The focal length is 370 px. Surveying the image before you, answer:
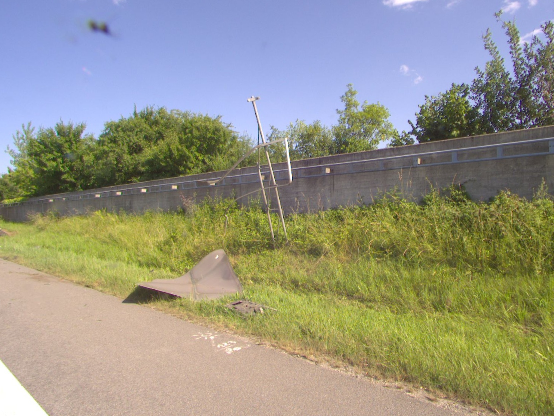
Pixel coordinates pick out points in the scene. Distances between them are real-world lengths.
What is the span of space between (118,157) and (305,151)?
1248 centimetres

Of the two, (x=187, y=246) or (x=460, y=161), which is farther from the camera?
(x=187, y=246)

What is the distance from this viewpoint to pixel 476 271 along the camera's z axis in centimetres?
598

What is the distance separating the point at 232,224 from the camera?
10652 mm

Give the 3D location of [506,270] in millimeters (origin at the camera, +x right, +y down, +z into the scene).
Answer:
(3711, 971, 5726)

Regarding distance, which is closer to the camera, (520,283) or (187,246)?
(520,283)

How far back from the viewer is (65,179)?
27.3m

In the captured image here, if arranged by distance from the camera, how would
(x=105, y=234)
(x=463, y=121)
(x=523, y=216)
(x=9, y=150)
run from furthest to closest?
(x=9, y=150) > (x=105, y=234) > (x=463, y=121) > (x=523, y=216)

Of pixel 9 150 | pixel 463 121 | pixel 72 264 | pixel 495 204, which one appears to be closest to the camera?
pixel 495 204

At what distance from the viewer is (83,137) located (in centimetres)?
2687

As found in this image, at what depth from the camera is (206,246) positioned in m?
10.7

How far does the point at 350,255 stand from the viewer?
25.5 ft

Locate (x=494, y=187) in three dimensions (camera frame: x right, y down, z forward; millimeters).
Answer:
(4363, -401, 7104)

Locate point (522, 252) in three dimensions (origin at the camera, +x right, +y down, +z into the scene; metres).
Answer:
(4.01, 0.70, 5.76)

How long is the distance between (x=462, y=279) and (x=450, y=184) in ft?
8.17

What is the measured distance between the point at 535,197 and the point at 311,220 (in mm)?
4821

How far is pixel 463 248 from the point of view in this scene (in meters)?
6.38

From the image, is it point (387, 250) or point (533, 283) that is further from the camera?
point (387, 250)

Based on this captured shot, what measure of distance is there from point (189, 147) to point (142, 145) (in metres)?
4.61

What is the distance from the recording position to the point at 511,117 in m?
9.15

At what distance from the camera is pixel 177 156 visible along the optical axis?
16653mm

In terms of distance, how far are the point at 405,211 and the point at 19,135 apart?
39.3 metres

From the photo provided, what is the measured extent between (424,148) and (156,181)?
1171cm
